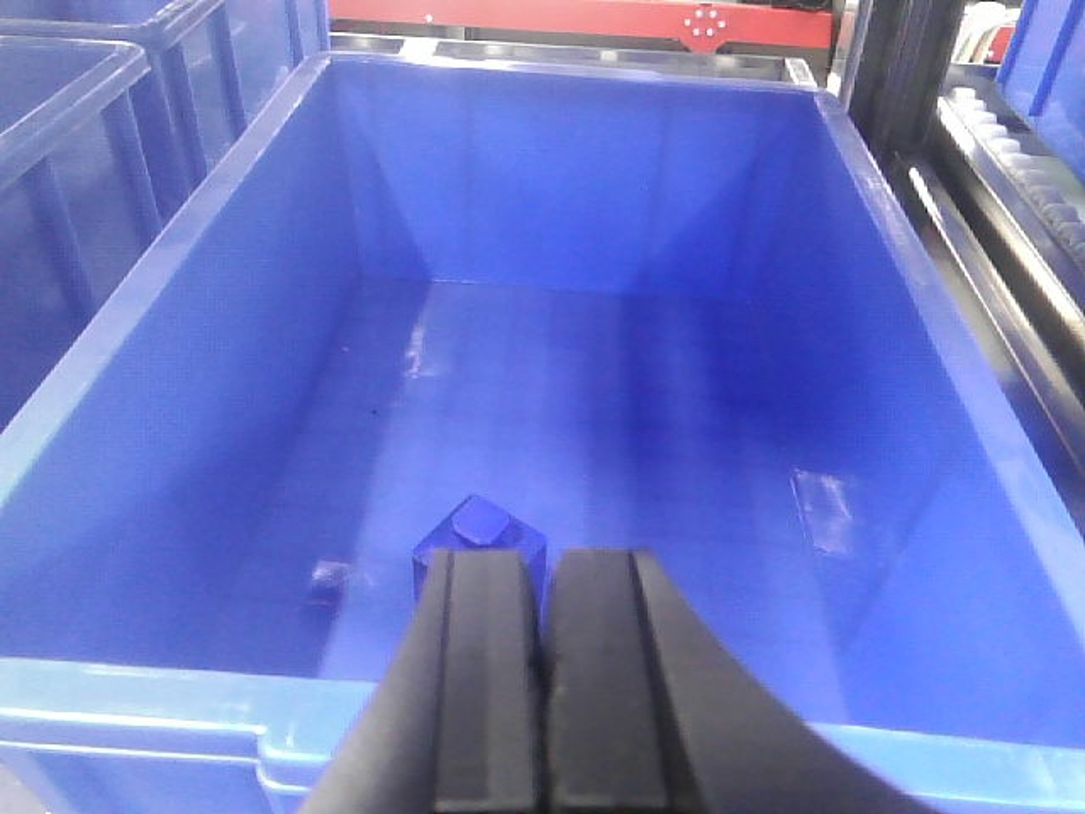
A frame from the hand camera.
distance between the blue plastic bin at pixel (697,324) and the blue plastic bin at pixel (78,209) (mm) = 419
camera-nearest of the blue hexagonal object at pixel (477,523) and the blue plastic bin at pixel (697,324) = blue hexagonal object
